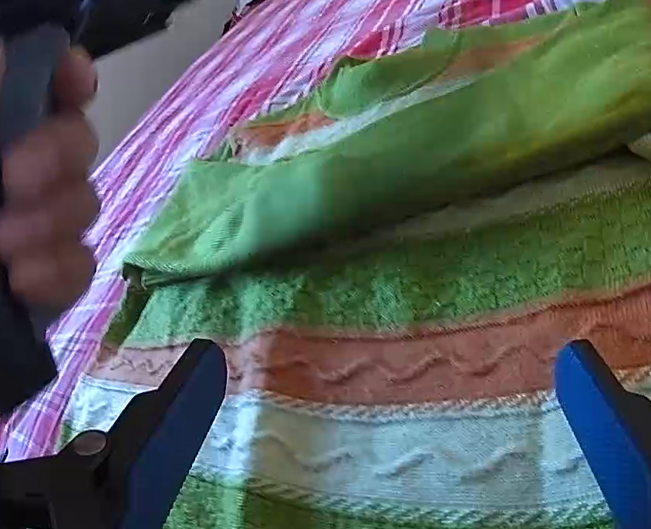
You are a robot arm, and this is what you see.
Q1. How far apart are the folded sleeve at (446, 133) and point (482, 387) in real space, point to point?
A1. roughly 0.151 m

Q2. What's the range from the camera to the folded sleeve at (446, 133)?
A2. roughly 0.243 m

Q3. From where the camera is, is point (143, 379) the more distant one compared to point (365, 483)?
A3. yep

Q4. What is the Euclidean distance between point (424, 130) and point (544, 387)?
A4. roughly 0.174 m

